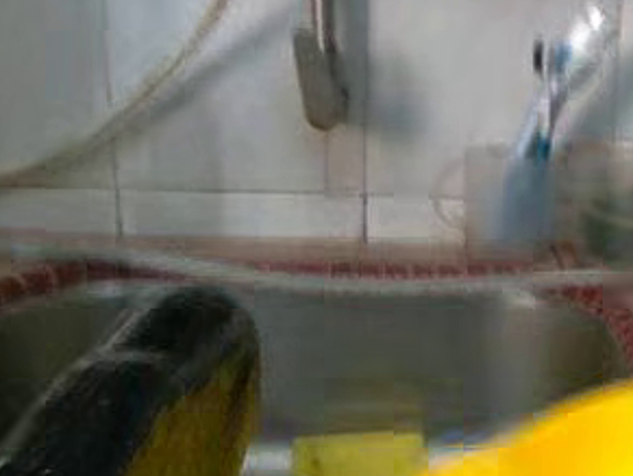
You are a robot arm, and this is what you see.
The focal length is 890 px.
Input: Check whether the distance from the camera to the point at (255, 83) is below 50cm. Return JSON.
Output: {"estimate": false}
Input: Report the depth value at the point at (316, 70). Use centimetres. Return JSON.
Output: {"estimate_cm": 59.7}
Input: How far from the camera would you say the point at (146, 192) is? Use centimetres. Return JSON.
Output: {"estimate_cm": 70.7}
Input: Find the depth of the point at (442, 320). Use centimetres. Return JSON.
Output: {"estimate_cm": 61.0}
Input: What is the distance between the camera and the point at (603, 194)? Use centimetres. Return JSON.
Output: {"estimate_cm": 56.4}
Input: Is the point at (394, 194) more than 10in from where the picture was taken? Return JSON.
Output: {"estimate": true}
